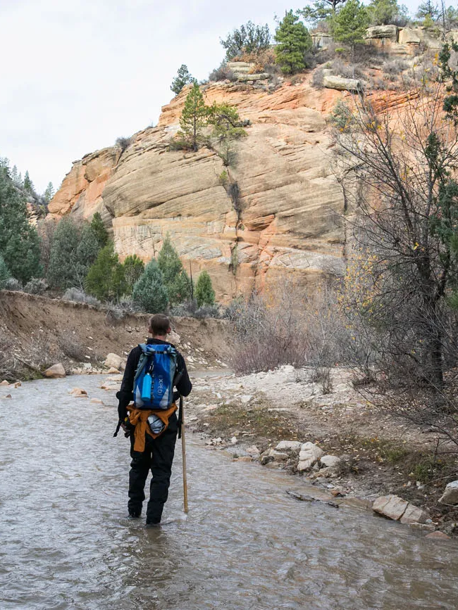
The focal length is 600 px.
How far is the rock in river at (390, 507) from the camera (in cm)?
625.4
